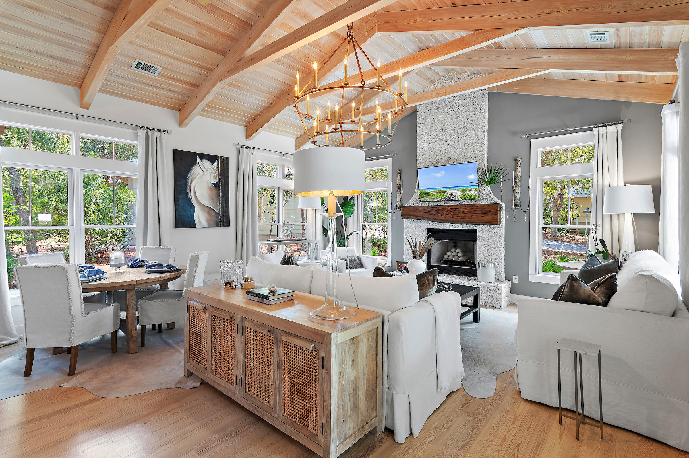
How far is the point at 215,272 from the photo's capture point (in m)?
5.49

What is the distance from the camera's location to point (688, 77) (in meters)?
2.24

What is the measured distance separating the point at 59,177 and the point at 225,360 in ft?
11.6

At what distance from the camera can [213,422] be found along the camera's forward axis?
2.17m

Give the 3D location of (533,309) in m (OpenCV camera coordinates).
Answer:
(1.34, 0.57, 2.40)

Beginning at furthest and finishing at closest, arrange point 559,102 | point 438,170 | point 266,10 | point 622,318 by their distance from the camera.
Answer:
1. point 438,170
2. point 559,102
3. point 266,10
4. point 622,318

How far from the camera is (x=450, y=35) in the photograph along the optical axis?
14.1 feet

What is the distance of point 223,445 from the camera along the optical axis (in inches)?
76.4

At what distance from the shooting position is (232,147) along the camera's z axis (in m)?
5.78

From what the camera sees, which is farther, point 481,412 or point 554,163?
point 554,163

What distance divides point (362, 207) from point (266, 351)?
5599mm

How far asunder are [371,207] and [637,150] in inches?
172

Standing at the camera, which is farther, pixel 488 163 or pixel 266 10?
pixel 488 163

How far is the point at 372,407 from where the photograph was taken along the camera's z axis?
6.43ft

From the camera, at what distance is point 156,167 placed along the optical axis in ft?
15.6

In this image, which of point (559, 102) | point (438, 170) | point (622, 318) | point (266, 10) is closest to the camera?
point (622, 318)

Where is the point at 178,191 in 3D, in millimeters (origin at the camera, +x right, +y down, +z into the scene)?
(-2471, -560, 5059)

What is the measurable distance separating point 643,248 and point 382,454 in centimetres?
440

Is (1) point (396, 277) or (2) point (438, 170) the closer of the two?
(1) point (396, 277)

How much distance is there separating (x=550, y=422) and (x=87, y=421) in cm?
296

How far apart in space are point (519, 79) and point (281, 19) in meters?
3.53

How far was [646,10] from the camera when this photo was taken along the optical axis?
262 centimetres

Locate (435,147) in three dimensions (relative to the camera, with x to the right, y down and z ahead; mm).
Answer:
(1591, -1423, 5953)
